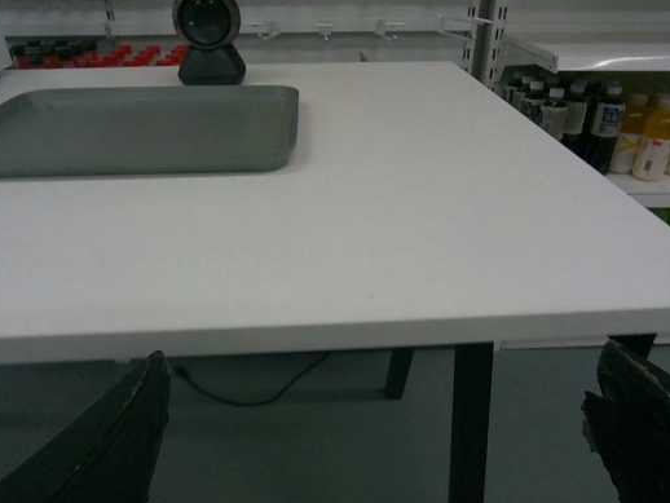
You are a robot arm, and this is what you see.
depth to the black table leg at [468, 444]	58.3 centimeters
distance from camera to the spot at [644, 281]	32.2 centimeters
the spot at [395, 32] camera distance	133.5 centimeters
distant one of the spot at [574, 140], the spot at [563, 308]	The spot at [574, 140]
